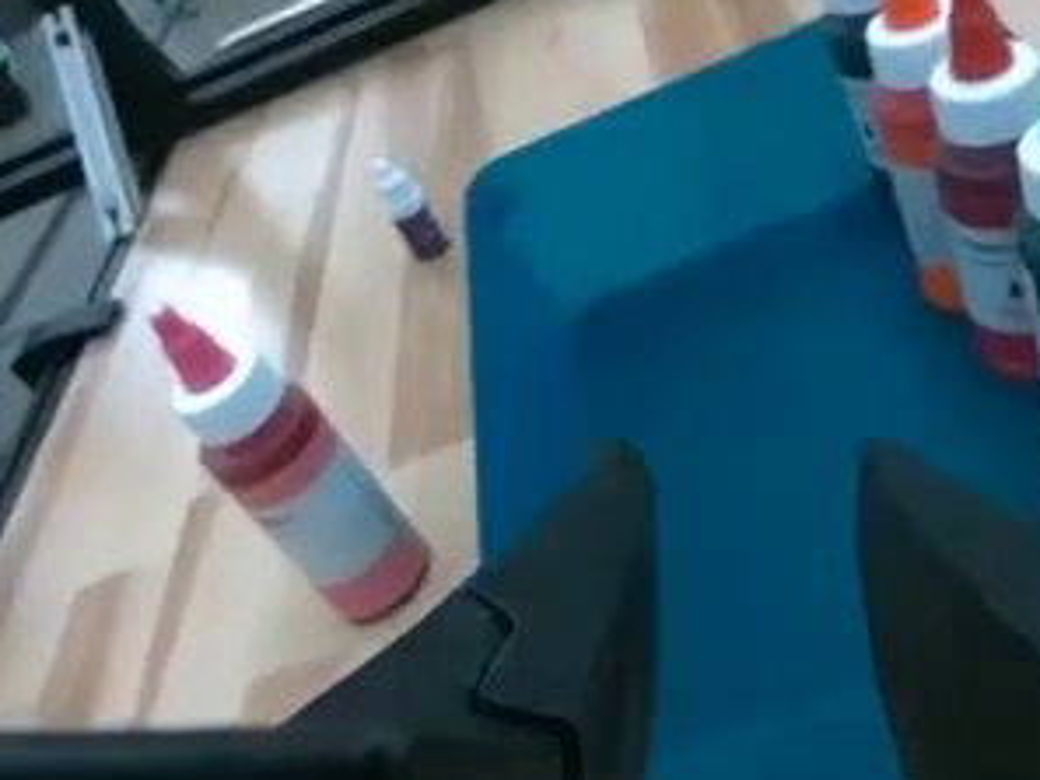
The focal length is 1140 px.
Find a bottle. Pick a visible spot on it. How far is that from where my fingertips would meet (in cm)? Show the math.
Where the fingertips would meet: pixel (758, 484), depth ≈ 10.9 cm
Bottle: pixel (281, 463), depth ≈ 31.8 cm
Forward = object depth − fingertip depth = 31.8 − 10.9 = 20.9 cm
Right of the fingertips ≈ -11.3 cm
Down from the fingertips ≈ 3.0 cm
Distance = √(forward² + right² + down²) = √(20.9² + (-11.3)² + 3.0²) = 23.9 cm
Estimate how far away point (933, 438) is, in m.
0.331
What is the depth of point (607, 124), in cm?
41.2
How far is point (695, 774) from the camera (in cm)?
21.1
